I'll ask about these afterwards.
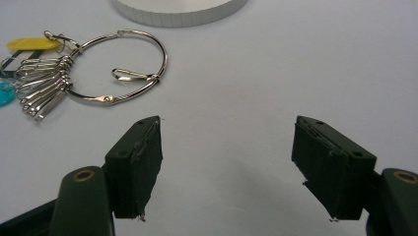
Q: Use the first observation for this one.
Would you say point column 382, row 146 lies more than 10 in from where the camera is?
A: Nope.
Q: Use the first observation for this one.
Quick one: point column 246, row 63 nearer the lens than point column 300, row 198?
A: Nope.
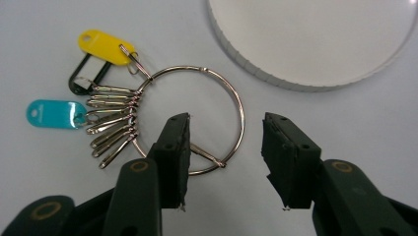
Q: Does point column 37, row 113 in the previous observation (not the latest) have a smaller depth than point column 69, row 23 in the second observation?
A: Yep.
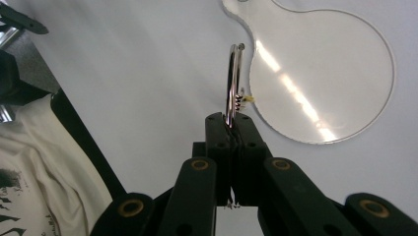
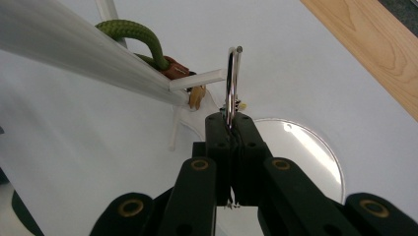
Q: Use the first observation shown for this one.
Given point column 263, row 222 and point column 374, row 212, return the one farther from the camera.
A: point column 263, row 222
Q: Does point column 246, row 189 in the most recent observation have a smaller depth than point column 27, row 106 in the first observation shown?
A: Yep.
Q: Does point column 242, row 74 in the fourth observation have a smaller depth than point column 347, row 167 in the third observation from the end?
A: Nope.
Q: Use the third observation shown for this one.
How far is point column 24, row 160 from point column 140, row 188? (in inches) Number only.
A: 10.0
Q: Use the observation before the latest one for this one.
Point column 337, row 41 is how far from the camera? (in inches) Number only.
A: 10.4
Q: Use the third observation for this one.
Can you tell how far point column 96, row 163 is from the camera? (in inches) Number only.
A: 16.3
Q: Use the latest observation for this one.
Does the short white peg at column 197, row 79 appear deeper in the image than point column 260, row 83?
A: Nope.
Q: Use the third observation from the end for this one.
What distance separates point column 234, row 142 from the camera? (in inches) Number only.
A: 6.6
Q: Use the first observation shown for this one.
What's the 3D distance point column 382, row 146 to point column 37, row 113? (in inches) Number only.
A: 9.7
